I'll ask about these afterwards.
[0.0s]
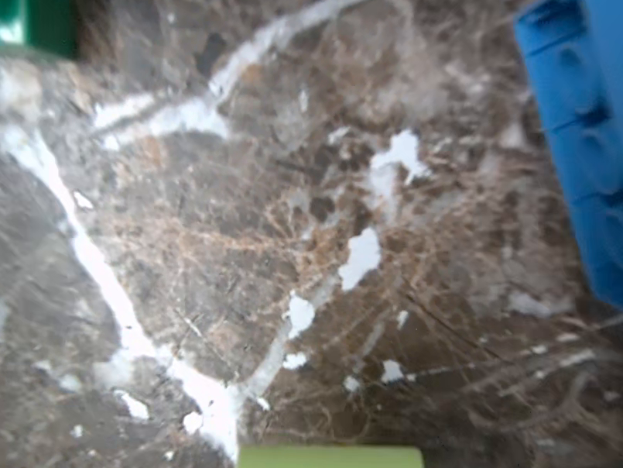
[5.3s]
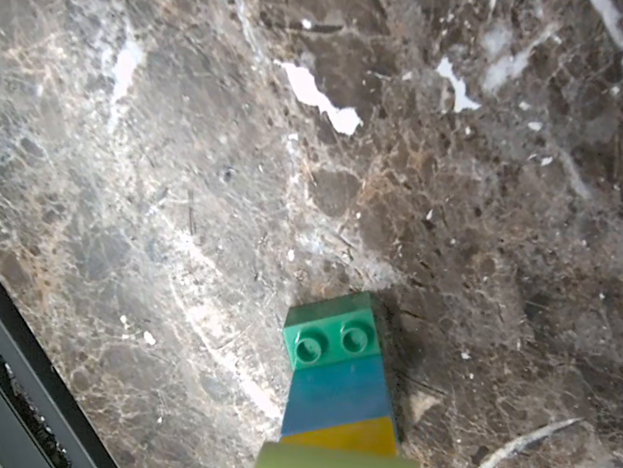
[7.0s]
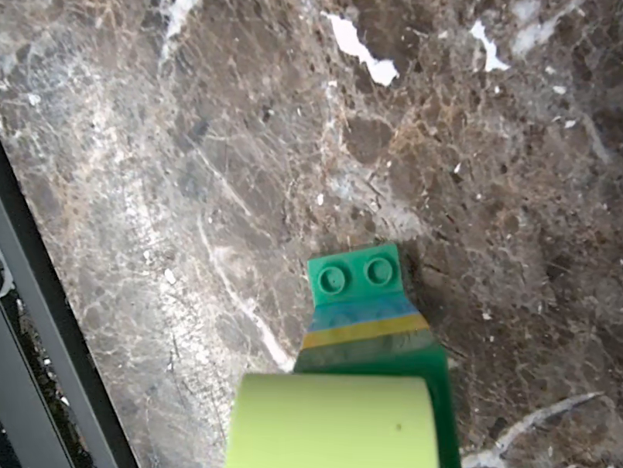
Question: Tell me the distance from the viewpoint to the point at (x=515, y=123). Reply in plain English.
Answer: I'd estimate 0.192 metres.

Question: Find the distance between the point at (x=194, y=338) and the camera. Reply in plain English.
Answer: Roughly 0.202 metres.

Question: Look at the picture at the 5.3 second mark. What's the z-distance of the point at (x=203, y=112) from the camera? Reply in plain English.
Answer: Roughly 0.183 metres.

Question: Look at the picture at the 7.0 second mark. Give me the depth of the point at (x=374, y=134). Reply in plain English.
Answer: It's roughly 0.195 metres from the lens.

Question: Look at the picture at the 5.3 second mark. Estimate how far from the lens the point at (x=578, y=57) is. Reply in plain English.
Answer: The depth is 0.172 metres.

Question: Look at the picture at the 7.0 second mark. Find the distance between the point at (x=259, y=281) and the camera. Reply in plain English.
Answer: Approximately 0.200 metres.

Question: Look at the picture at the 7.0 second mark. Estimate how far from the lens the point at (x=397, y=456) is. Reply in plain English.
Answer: Its depth is about 0.071 metres.

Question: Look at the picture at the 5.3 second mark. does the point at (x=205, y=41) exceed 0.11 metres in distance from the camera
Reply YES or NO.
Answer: YES

